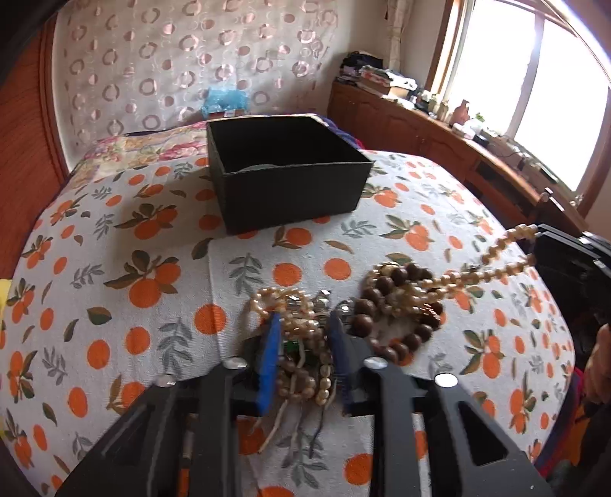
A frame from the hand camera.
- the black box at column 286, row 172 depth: 158 millimeters.
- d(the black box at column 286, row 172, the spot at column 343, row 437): 172 millimeters.
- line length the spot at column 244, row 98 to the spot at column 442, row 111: 1512 millimeters.
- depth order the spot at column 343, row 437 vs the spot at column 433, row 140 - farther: The spot at column 433, row 140.
